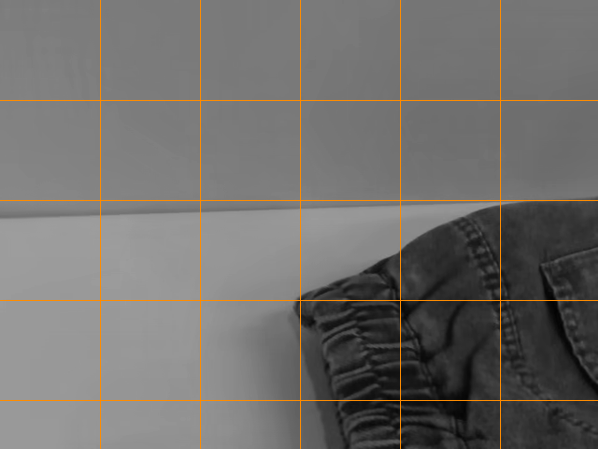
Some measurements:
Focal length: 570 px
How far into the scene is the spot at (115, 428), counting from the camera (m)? approximately 0.220 meters
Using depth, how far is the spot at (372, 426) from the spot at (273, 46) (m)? approximately 0.188 meters
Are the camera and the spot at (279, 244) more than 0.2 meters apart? yep
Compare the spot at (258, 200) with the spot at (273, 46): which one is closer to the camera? the spot at (273, 46)
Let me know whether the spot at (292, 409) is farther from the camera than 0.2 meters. yep
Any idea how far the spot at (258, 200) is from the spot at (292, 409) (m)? approximately 0.154 meters
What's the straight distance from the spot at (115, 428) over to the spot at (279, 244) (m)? approximately 0.138 meters
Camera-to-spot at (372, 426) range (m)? approximately 0.223 meters
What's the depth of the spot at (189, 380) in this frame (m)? approximately 0.240 meters
